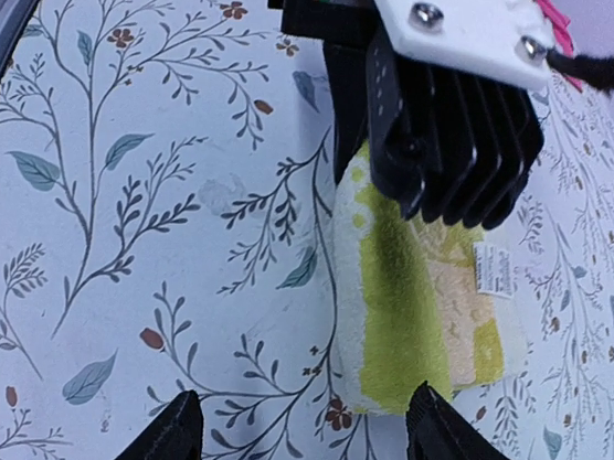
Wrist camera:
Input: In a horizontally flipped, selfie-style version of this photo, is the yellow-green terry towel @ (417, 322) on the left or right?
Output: left
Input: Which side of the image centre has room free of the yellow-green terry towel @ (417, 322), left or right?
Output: left
